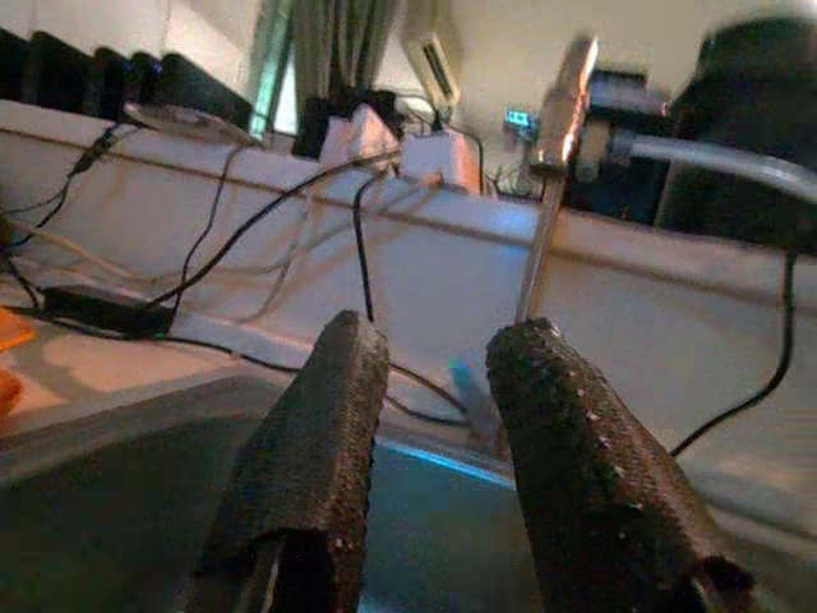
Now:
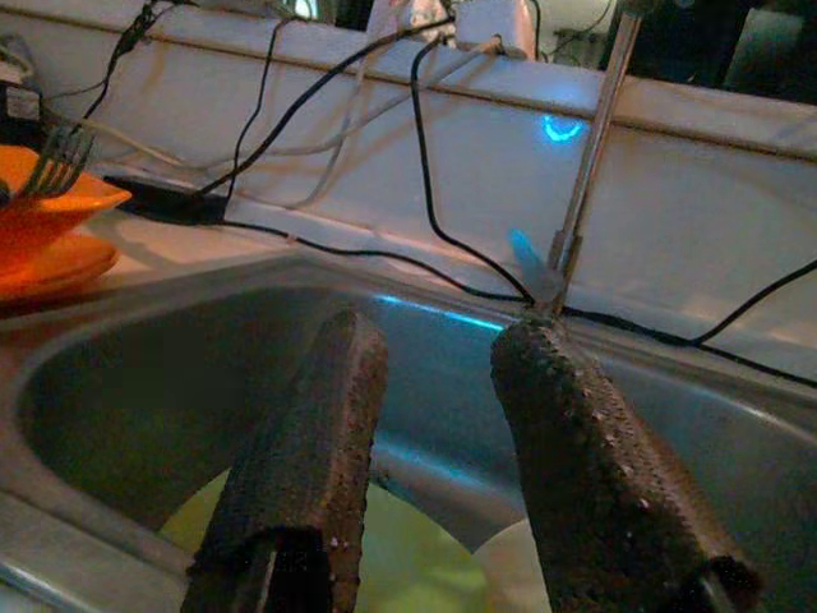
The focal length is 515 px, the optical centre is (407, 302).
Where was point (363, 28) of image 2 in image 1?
[316, 156]
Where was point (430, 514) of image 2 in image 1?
out of view
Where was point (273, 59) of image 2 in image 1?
[228, 181]
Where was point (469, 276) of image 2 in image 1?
[412, 398]
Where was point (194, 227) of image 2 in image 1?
[135, 343]
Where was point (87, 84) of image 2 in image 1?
[45, 195]
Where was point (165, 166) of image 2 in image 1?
[115, 277]
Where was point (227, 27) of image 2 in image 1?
[186, 150]
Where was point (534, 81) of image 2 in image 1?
[475, 211]
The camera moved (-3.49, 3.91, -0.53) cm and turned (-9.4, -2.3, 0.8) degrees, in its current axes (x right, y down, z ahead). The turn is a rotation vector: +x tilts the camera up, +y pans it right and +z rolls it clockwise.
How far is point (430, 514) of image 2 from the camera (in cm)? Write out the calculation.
Match in image 1: out of view, so can't triangulate
Depth by eye ≈ 44.1 cm
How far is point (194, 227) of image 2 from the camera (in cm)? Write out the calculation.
Match in image 1: (135, 343)
Lens distortion: small
Corrected for the turn = (135, 343) rotated by (9.4, 2.3, -0.8) degrees = (161, 262)
Shift in y = 262 - 227 = 35 px
Pixels from centre = 262 - 302 = -40 px
Depth = (focal length * move down - pixels from centre * move ahead) / shift = (515 * 3.91 - (-40) * (-0.53)) / 35 = (2013.65 - 21.2) / 35 = 1992.45 / 35 = 56.9 cm
